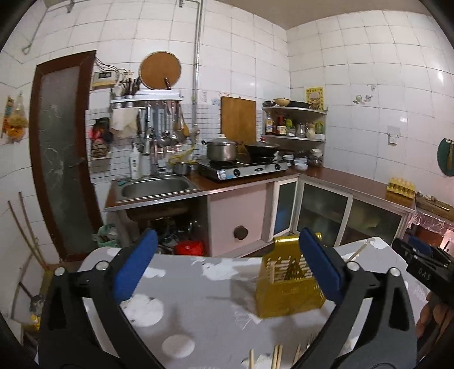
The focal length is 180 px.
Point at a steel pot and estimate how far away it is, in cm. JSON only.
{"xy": [221, 149], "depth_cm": 127.1}
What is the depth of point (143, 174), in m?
1.350
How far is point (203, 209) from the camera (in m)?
1.141
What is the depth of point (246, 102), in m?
1.702
